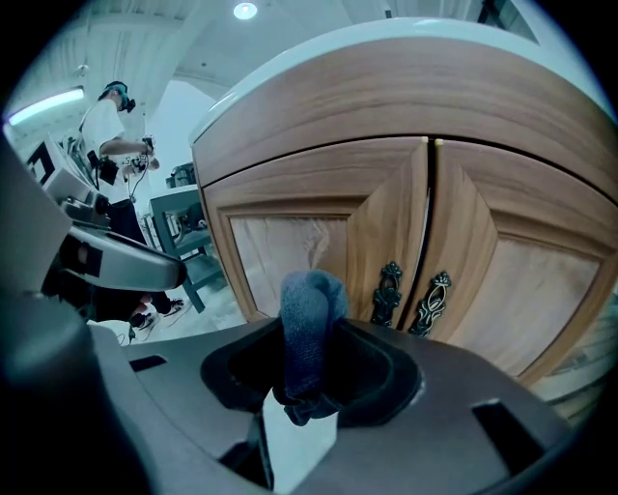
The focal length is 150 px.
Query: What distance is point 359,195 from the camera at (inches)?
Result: 3.5 inches.
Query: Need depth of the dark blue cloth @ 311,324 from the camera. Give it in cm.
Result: 8.5 centimeters.
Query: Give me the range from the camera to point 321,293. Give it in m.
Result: 0.096 meters.
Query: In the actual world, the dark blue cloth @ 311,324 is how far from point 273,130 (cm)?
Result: 14.7 centimeters.
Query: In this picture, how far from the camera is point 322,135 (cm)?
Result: 8.4 centimeters.
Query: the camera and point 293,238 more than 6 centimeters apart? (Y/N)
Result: Y.
